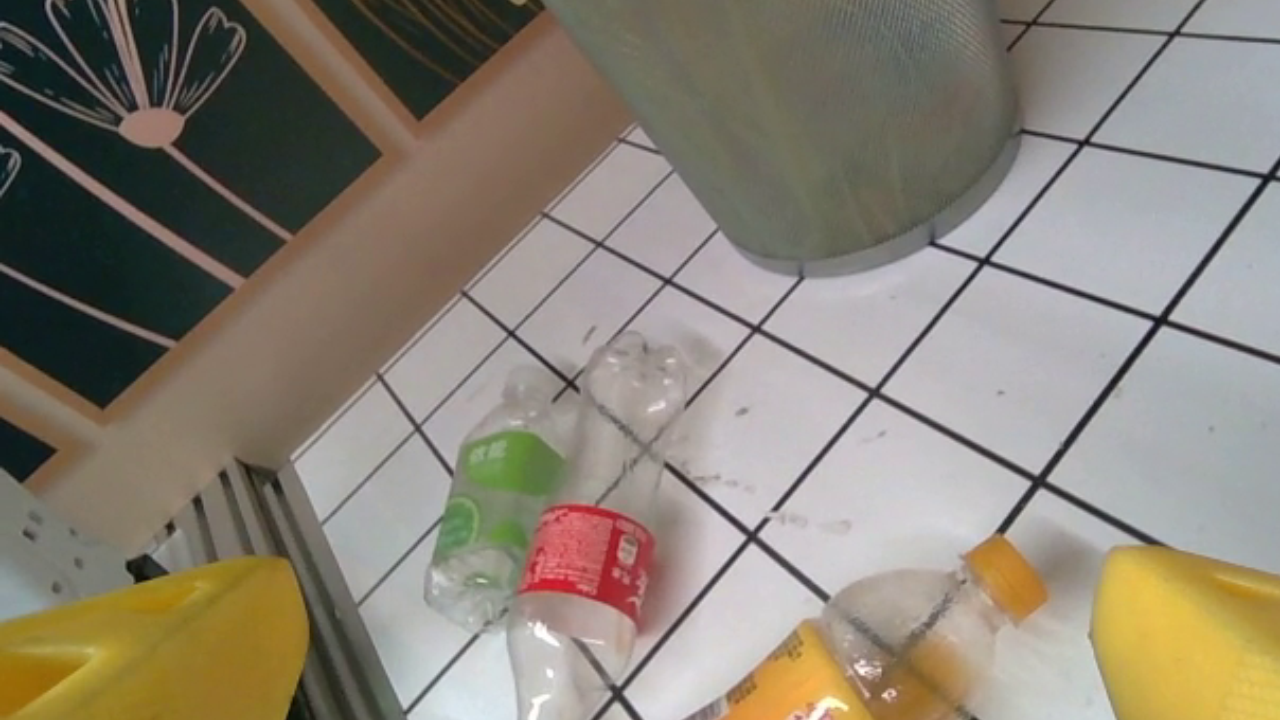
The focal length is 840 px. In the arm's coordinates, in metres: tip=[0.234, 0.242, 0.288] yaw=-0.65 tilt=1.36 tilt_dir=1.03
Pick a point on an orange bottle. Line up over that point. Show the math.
Orange bottle: at (848, 704)
Where the gripper would land: below the image
Error right in the image ≈ -0.049 m
Error up in the image ≈ 0.078 m
Image right, in the arm's axes = (cos(yaw), sin(yaw)) = (cos(-0.65), sin(-0.65)) = (0.796, -0.605)
Image up, in the arm's axes = (-sin(yaw), cos(yaw)) = (0.605, 0.796)
Move = error right × image right + error up × image up = -0.049 × (0.796, -0.605) + 0.078 × (0.605, 0.796) = (0.008, 0.092) m
Target = tip + move = (0.234, 0.242) + (0.008, 0.092) = (0.242, 0.334) m
Length of the move = √(0.008² + 0.092²) = 0.092 m
Lined up before the move (within 0.02 m)? 0.092 ≥ 0.02, so no
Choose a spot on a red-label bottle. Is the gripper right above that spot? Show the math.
Red-label bottle: at (577, 585)
Where the gripper would land: below the image
Error right in the image ≈ -0.170 m
Error up in the image ≈ 0.157 m
Image right, in the arm's axes = (cos(yaw), sin(yaw)) = (cos(-0.65), sin(-0.65)) = (0.796, -0.605)
Image up, in the arm's axes = (-sin(yaw), cos(yaw)) = (0.605, 0.796)
Move = error right × image right + error up × image up = -0.170 × (0.796, -0.605) + 0.157 × (0.605, 0.796) = (-0.040, 0.228) m
Target = tip + move = (0.234, 0.242) + (-0.040, 0.228) = (0.194, 0.470) m
Length of the move = √((-0.040)² + 0.228²) = 0.231 m
Lined up (within 0.02 m)? 0.231 ≥ 0.02, so no
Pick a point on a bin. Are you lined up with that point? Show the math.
Bin: at (785, 49)
Where the gripper would land: below the image
Error right in the image ≈ 0.003 m
Error up in the image ≈ 0.333 m
Image right, in the arm's axes = (cos(yaw), sin(yaw)) = (cos(-0.65), sin(-0.65)) = (0.796, -0.605)
Image up, in the arm's axes = (-sin(yaw), cos(yaw)) = (0.605, 0.796)
Move = error right × image right + error up × image up = 0.003 × (0.796, -0.605) + 0.333 × (0.605, 0.796) = (0.204, 0.263) m
Target = tip + move = (0.234, 0.242) + (0.204, 0.263) = (0.438, 0.505) m
Length of the move = √(0.204² + 0.263²) = 0.333 m
Lined up (within 0.02 m)? 0.333 ≥ 0.02, so no
